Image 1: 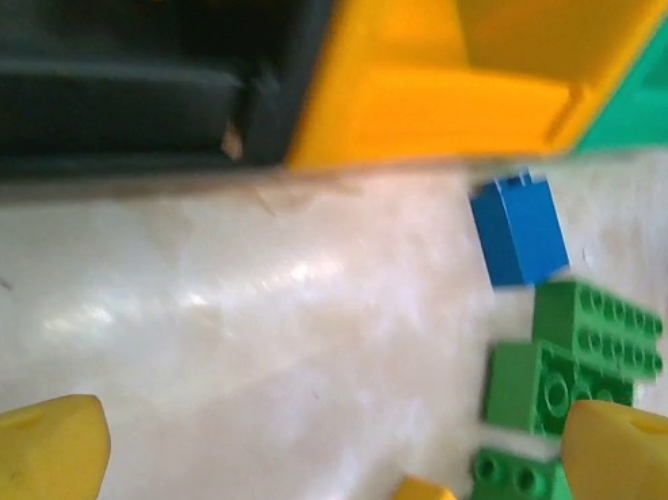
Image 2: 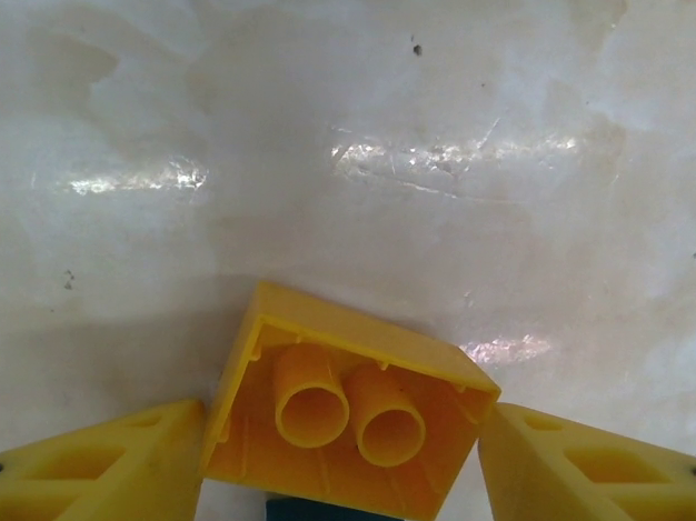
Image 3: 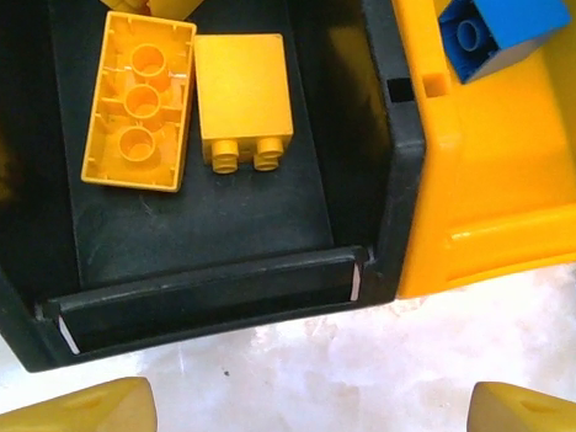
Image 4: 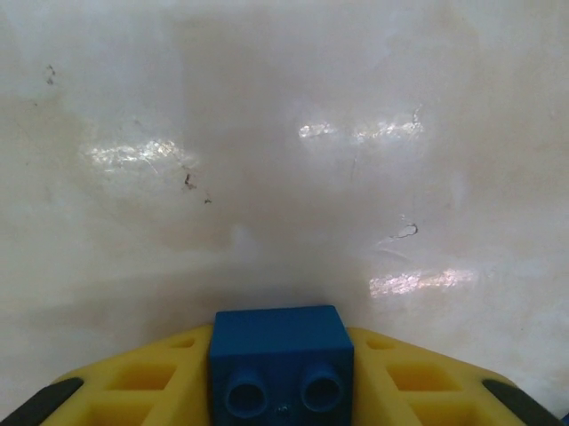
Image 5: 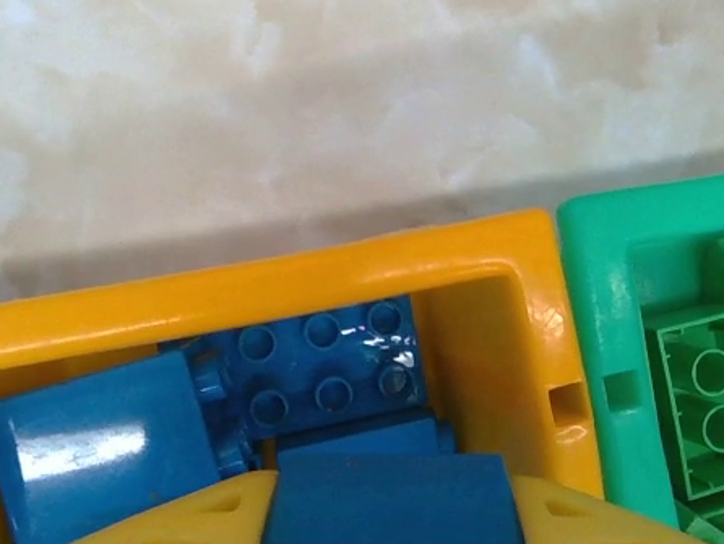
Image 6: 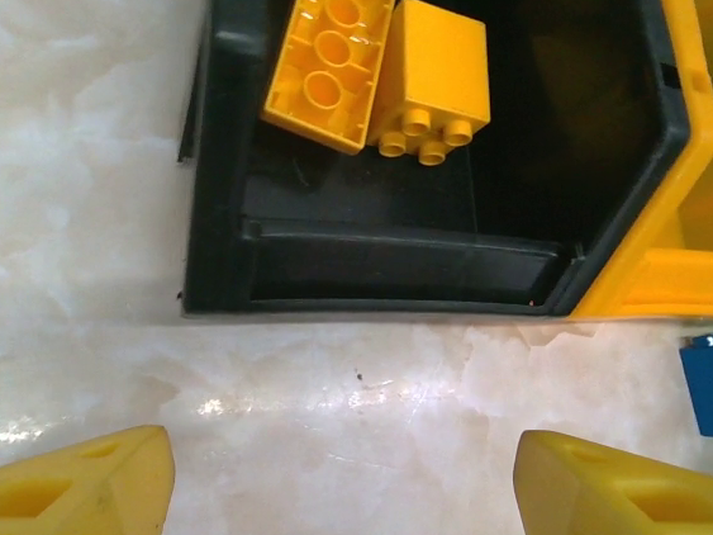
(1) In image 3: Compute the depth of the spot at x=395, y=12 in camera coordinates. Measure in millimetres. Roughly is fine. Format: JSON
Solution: {"value_mm": 135}
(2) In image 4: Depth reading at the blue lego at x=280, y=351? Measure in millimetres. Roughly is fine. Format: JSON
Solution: {"value_mm": 73}
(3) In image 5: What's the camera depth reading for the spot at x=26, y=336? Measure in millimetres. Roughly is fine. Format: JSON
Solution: {"value_mm": 98}
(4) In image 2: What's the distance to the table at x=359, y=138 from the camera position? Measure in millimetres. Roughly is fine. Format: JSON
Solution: {"value_mm": 88}
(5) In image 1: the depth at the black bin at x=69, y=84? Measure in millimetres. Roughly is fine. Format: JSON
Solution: {"value_mm": 92}
